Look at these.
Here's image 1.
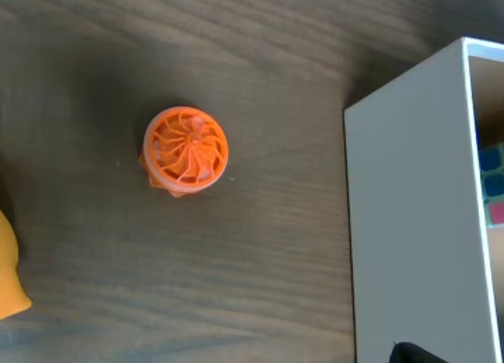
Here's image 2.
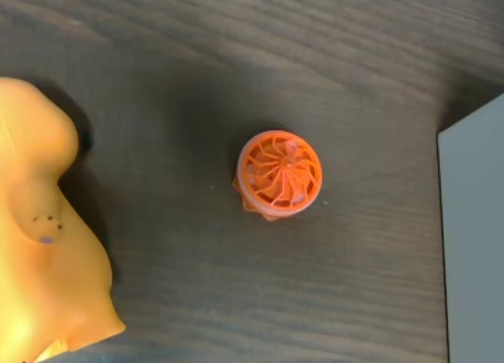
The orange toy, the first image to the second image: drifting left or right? right
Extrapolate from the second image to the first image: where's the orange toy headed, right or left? left
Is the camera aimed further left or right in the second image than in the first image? left
